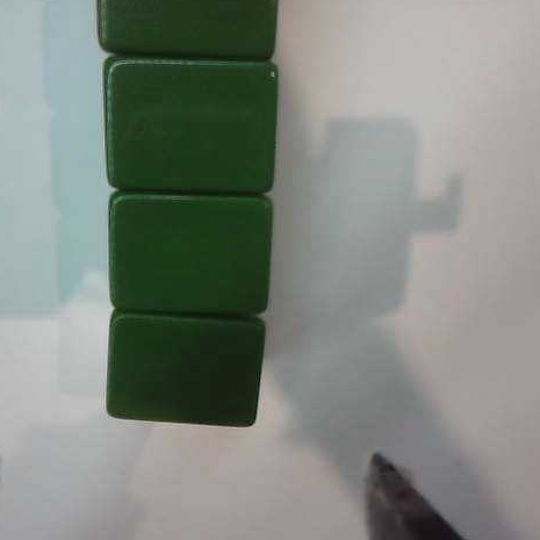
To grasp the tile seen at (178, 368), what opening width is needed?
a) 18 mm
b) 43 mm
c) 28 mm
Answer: b
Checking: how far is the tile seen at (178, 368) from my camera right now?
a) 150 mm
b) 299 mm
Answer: a
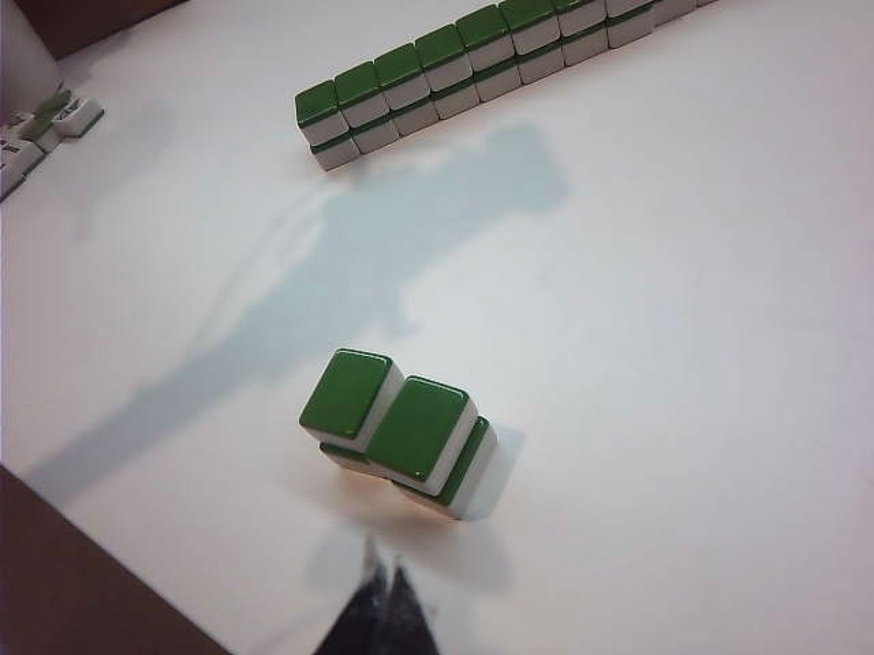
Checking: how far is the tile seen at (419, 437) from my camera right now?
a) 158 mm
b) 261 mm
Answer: b
